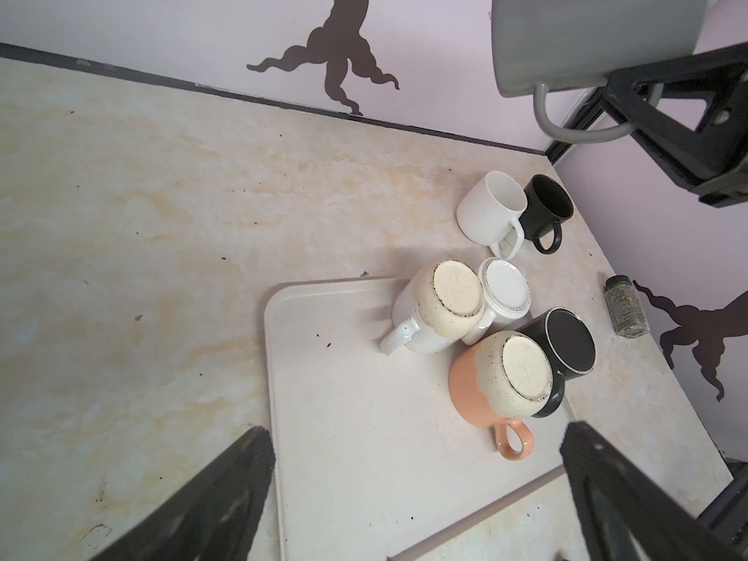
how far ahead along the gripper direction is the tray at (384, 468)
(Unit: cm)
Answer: Around 14cm
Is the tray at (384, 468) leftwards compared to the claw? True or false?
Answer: True
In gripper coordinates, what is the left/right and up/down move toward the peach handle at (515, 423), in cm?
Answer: Right 11cm, down 21cm
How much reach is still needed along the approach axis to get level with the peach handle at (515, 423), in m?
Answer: Around 0.18m
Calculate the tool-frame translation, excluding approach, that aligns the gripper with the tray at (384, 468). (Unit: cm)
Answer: Left 3cm, down 23cm
